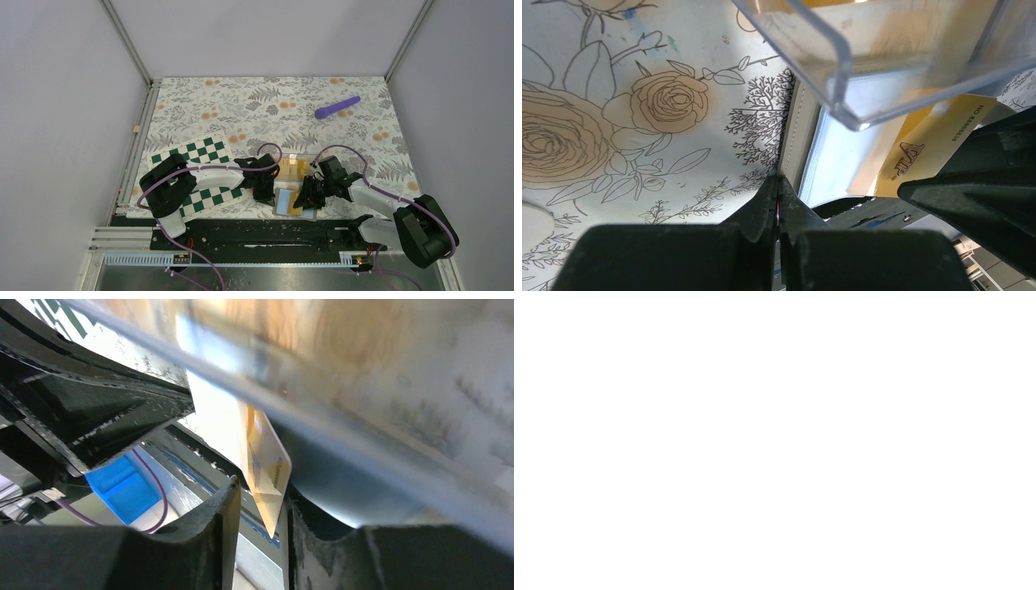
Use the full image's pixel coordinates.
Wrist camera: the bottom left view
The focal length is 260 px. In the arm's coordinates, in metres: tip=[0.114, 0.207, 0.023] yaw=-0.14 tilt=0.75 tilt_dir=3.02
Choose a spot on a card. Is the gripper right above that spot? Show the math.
Card: pixel (267, 469)
Going straight down, the gripper lands at: (257, 479)
Offset right in the image ≈ 0.008 m
Offset up in the image ≈ 0.019 m
Image right, in the arm's axes = (cos(yaw), sin(yaw)) = (cos(-0.14), sin(-0.14)) = (0.990, -0.140)
Image up, in the arm's axes = (-sin(yaw), cos(yaw)) = (0.140, 0.990)
Move = offset right · image right + offset up · image up = 0.008 · (0.990, -0.140) + 0.019 · (0.140, 0.990) = (0.011, 0.018) m
Target = tip + move = (0.114, 0.207) + (0.011, 0.018) = (0.125, 0.225) m
Distance to move = √(0.011² + 0.018²) = 0.021 m
Lined up (within 0.02 m)? 0.021 ≥ 0.02, so no
